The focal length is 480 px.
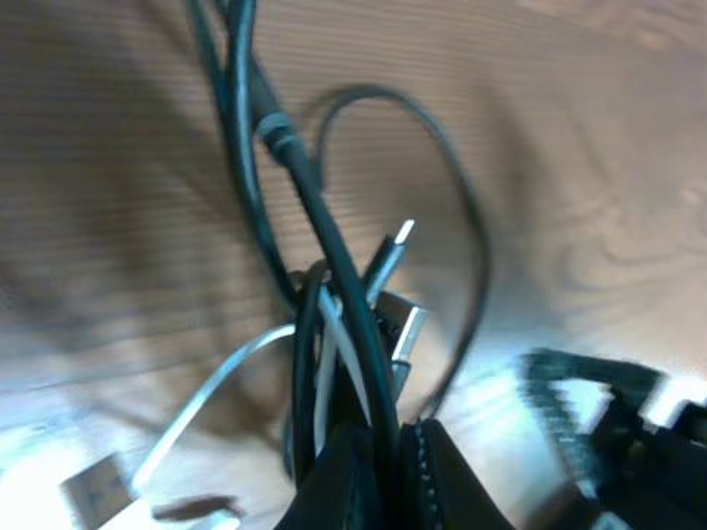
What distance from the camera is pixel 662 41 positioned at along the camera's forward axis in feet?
1.707

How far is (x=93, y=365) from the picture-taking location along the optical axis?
16.9cm

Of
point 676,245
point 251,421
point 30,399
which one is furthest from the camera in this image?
point 676,245

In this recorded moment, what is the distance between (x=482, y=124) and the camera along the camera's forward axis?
30.8cm

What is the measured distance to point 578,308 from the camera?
400 mm

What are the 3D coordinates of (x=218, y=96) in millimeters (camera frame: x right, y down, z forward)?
(-54, -68, 195)

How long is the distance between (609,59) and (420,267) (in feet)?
1.052

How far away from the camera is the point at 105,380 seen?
171 mm

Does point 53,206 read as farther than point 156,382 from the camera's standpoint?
No

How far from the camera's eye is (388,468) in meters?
0.080

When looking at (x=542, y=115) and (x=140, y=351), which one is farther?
(x=542, y=115)

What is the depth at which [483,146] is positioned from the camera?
0.309m

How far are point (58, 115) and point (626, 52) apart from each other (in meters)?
0.497

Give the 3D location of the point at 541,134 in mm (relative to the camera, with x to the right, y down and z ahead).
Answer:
(143, -99, 355)

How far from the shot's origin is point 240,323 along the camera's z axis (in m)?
0.203

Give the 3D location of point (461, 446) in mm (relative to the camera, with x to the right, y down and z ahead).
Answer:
(69, 116, 300)

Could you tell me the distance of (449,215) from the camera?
0.288 m

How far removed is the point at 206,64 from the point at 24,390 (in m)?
0.133

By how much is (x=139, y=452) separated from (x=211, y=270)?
7.2cm

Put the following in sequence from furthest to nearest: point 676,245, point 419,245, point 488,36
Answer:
point 676,245 → point 488,36 → point 419,245

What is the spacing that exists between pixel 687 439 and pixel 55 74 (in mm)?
277

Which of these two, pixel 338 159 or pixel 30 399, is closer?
pixel 30 399

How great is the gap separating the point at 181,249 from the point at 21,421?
0.075m
